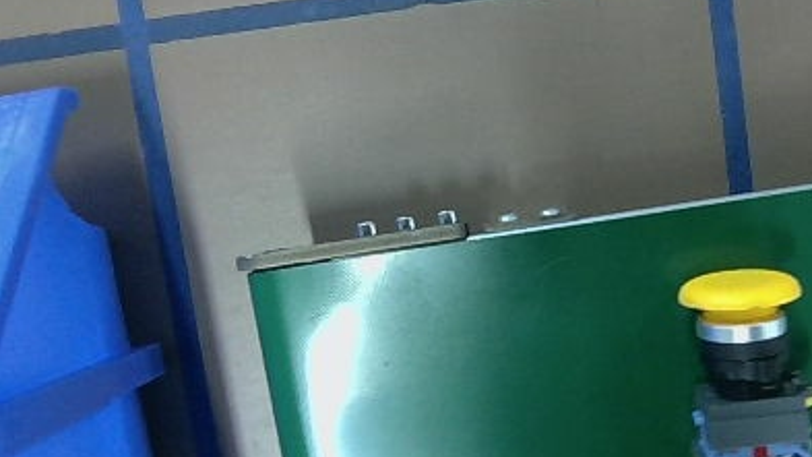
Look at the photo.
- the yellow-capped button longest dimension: 40 mm
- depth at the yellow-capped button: 322 mm
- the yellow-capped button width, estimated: 19 mm
